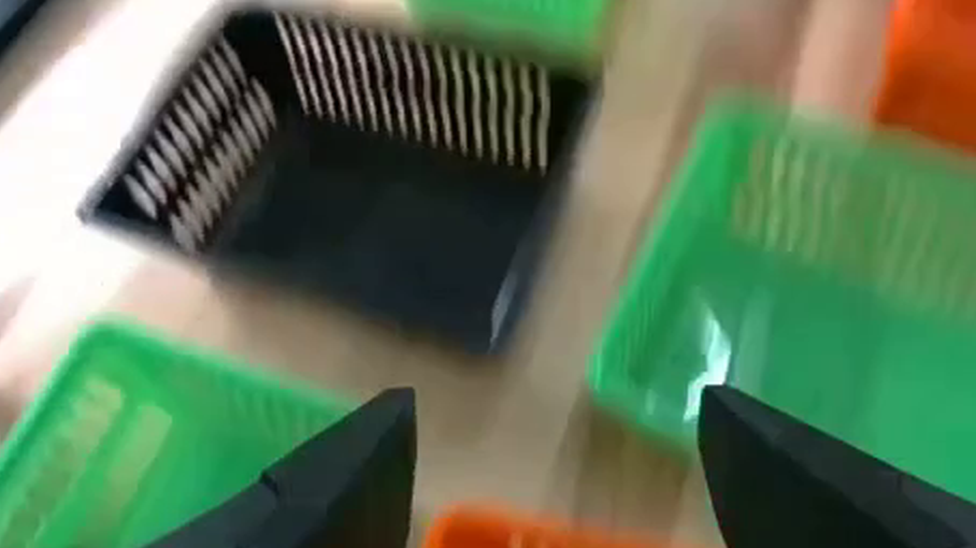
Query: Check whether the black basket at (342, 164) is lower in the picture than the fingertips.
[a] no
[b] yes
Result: a
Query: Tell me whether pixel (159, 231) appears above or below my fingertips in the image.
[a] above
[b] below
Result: a
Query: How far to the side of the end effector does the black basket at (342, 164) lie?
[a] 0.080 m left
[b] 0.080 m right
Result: a
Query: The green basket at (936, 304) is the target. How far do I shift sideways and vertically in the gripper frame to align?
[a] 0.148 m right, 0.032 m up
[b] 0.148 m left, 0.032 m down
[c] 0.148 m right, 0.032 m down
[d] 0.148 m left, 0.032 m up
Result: c
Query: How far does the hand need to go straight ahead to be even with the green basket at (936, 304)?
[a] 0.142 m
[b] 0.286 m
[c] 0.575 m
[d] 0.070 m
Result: a
